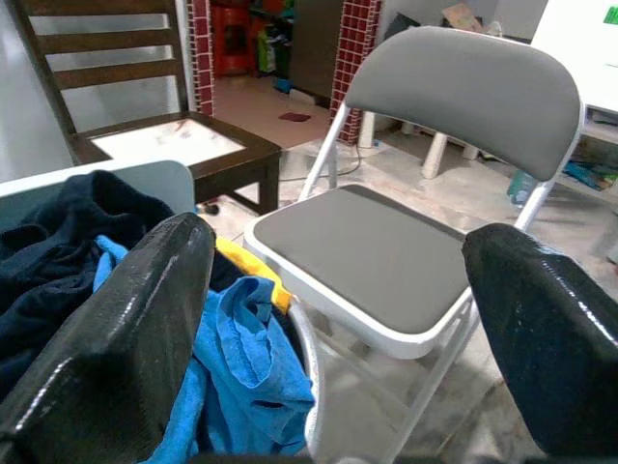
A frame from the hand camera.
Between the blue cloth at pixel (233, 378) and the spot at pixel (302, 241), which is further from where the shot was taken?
the spot at pixel (302, 241)
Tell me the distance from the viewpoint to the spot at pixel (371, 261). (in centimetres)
approximately 67.6cm
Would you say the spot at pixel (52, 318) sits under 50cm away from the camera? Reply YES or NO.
YES
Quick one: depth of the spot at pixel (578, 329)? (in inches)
approximately 2.5in
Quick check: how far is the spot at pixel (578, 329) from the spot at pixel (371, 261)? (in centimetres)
approximately 61.8cm
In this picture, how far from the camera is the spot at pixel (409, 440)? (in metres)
approximately 0.864m
